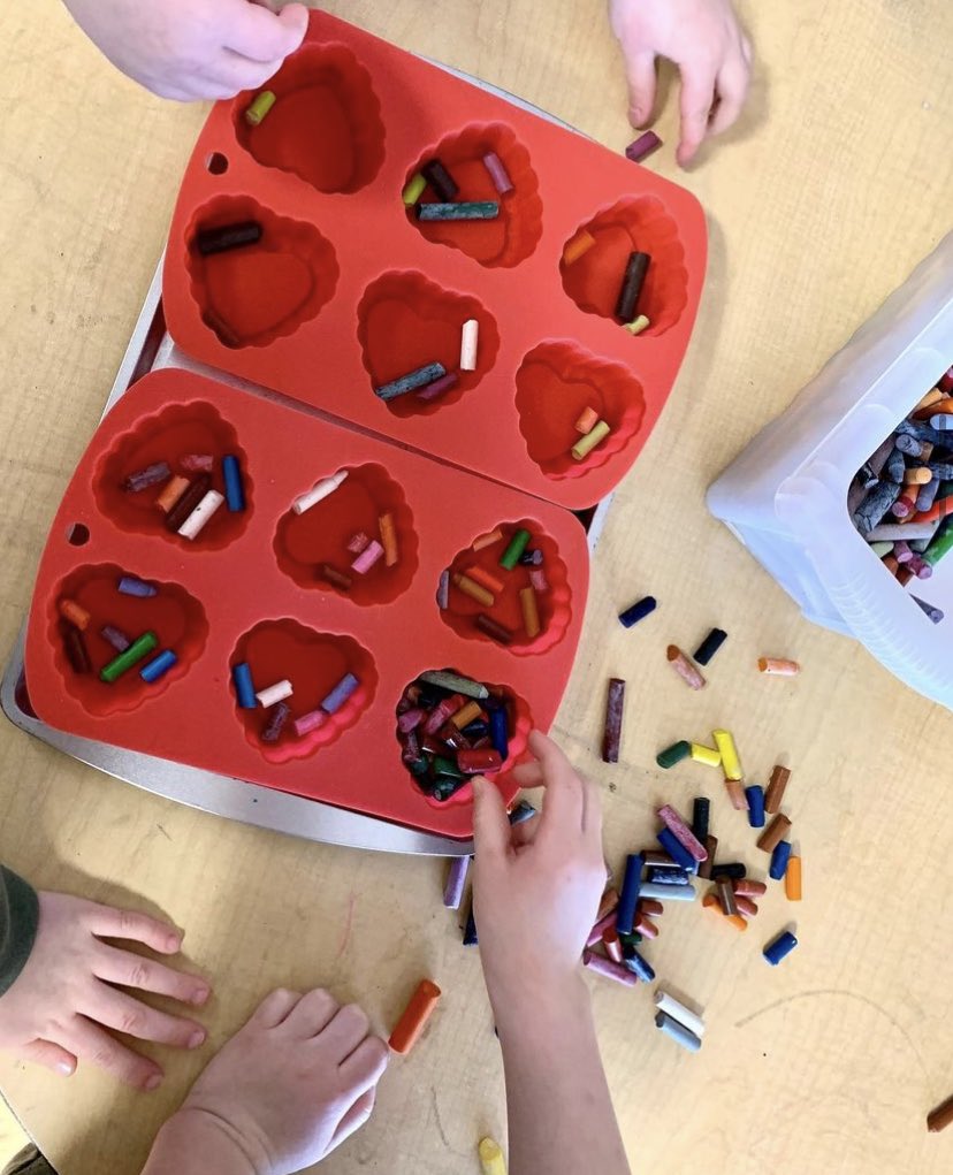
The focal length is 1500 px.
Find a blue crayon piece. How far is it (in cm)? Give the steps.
Location: (630, 893)
Edges: (623, 933), (635, 853)
Size in pixels = sqrt((635 - 623)^2 + (933 - 853)^2) = 81 px
True size ≈ 4.3 cm
Depth = focal length * true size / size in pixels = 1500 * 4.3 / 81 = 79.6 cm
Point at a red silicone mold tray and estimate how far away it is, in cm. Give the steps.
Location: (289, 600)
Edges: (45, 552), (571, 651)
Size in pixels = sqrt((571 - 45)^2 + (651 - 552)^2) = 535 px
True size ≈ 26.0 cm
Depth = focal length * true size / size in pixels = 1500 * 26.0 / 535 = 72.9 cm
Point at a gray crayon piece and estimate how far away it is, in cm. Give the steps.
Location: (459, 211)
Edges: (417, 213), (498, 210)
Size in pixels = sqrt((498 - 417)^2 + (213 - 210)^2) = 81 px
True size ≈ 4.1 cm
Depth = focal length * true size / size in pixels = 1500 * 4.1 / 81 = 75.9 cm
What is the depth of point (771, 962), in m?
0.82
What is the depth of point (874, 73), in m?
0.82
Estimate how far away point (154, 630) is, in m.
0.73
